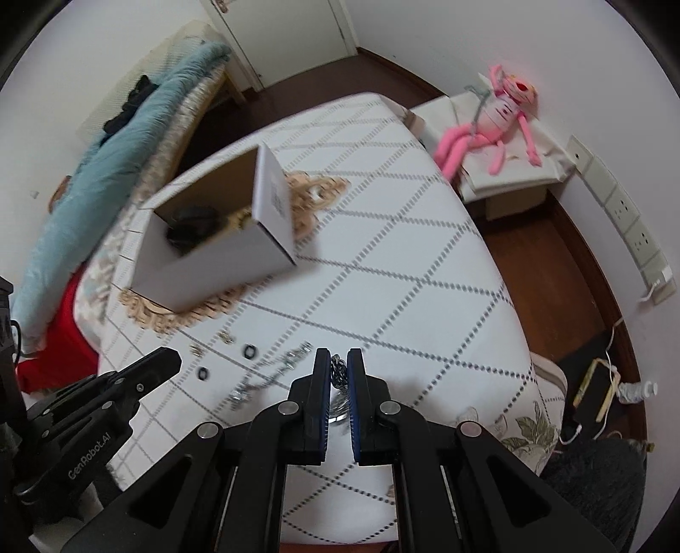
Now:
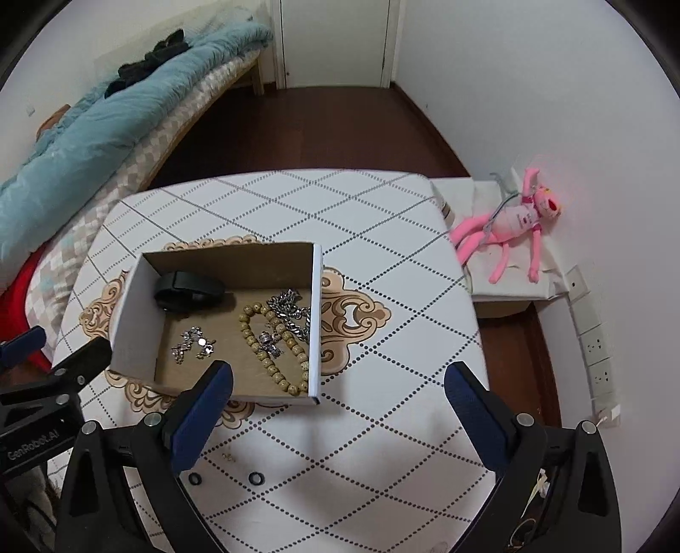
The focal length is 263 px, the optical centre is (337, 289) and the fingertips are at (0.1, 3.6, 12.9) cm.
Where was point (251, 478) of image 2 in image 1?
[245, 353]
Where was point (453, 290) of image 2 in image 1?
[407, 151]
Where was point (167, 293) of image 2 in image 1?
[174, 229]
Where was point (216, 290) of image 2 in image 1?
[209, 213]
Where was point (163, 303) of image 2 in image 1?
[174, 241]
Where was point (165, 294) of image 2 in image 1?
[174, 232]
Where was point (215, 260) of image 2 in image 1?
[202, 190]
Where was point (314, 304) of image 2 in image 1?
[259, 172]
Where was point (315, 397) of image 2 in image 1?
[260, 222]
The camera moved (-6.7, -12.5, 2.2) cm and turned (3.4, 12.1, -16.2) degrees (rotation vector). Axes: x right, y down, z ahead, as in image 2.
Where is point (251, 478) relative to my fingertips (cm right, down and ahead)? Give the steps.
Match in image 1: (245, 353)
Lens distortion: too large to triangulate
Depth by eye ≈ 17.7 cm
Right of the camera ≈ -7.5 cm
Down from the camera ≈ 16.6 cm
Offset = (right, down, depth) − fingertips = (-7.5, 16.6, 17.7) − (0.1, 3.6, 12.9) = (-7.6, 13.0, 4.8) cm
Is that point where the fingertips would close? no
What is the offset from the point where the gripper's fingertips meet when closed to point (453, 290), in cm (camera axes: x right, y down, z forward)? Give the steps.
Match in image 1: (407, 151)
Lens distortion: too large to triangulate
Depth by eye ≈ 27.3 cm
Right of the camera ≈ 12.9 cm
Down from the camera ≈ 0.1 cm
Offset = (right, down, depth) − fingertips = (12.9, 0.1, 27.3) − (0.1, 3.6, 12.9) = (12.8, -3.5, 14.4) cm
Is that point where the fingertips would close? no
